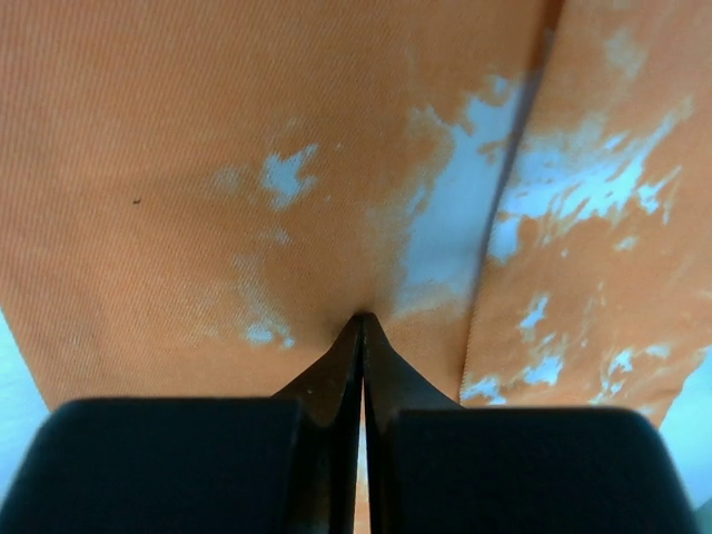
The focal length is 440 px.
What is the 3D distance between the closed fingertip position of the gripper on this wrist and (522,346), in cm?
7.3

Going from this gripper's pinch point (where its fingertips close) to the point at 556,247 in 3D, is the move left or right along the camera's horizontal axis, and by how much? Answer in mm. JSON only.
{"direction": "right", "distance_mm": 68}

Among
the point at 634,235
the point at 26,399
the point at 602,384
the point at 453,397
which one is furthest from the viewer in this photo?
the point at 602,384

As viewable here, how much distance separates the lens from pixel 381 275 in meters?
0.134

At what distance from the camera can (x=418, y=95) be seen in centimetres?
10.2

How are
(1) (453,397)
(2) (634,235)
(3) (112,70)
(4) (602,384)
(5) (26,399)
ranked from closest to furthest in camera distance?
(3) (112,70), (5) (26,399), (2) (634,235), (1) (453,397), (4) (602,384)

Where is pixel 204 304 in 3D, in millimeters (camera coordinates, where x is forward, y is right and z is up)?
(123, -45, -10)

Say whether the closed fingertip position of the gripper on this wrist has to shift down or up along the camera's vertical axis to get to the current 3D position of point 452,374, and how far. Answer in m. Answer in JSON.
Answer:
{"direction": "down", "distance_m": 0.024}

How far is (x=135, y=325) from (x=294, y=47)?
85mm

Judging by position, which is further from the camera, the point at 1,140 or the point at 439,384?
the point at 439,384

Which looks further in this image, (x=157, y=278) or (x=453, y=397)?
(x=453, y=397)

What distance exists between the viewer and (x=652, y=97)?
0.396ft

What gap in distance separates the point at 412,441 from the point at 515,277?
13.0 cm

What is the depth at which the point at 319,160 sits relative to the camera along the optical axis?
106mm

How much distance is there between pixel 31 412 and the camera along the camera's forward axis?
5.17 inches

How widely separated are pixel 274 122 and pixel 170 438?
0.079m

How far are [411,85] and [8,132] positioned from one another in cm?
8.3

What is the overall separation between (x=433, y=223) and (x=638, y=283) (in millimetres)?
106

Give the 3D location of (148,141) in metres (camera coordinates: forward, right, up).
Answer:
(0.092, -0.046, 0.027)

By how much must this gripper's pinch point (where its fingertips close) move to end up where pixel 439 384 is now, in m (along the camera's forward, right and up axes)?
(0.026, 0.033, -0.028)

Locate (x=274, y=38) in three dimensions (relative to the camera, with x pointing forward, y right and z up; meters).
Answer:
(0.086, -0.018, 0.046)

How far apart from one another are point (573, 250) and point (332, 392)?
0.110 meters

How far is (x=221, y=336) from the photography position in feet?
0.434

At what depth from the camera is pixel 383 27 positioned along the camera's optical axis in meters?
0.091

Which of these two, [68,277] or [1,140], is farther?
[68,277]

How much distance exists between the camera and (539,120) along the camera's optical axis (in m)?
0.115

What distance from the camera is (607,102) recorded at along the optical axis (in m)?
0.118
